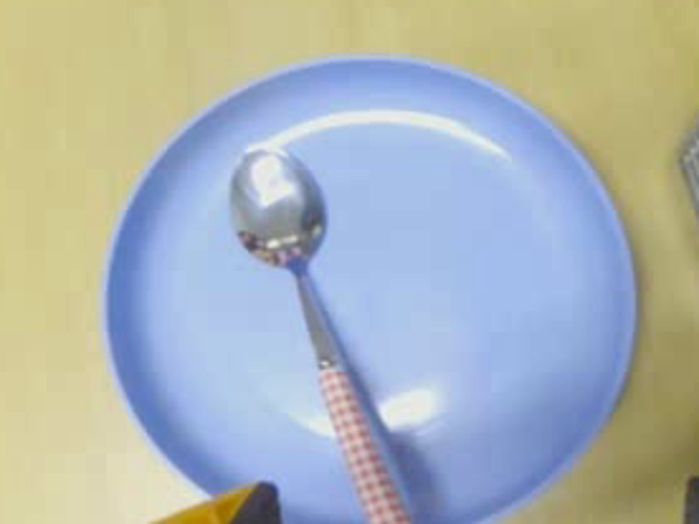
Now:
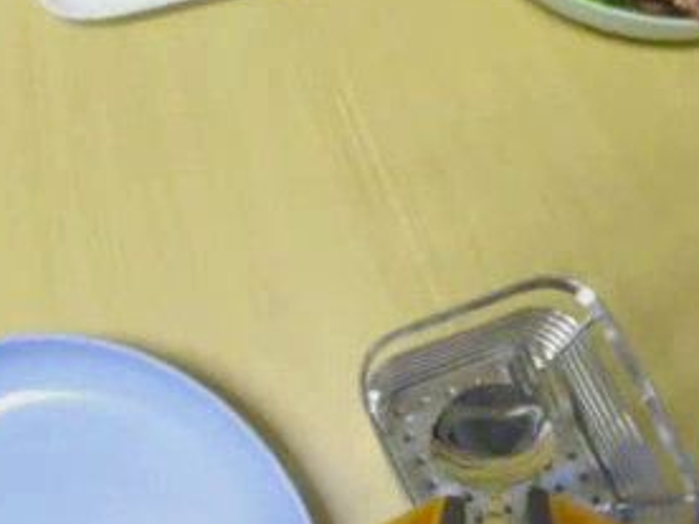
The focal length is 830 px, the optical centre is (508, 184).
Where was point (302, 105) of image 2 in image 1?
out of view
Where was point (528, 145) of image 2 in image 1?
out of view
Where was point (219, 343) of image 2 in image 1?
[521, 88]
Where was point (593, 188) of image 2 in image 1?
out of view
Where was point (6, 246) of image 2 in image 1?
out of view
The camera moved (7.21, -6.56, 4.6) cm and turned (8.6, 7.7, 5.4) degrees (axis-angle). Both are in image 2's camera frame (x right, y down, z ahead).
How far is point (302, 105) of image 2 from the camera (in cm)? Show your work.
Match in image 1: out of view, so can't triangulate
Depth ≈ 37.9 cm
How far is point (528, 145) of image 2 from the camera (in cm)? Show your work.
Match in image 1: out of view, so can't triangulate
Depth ≈ 38.1 cm
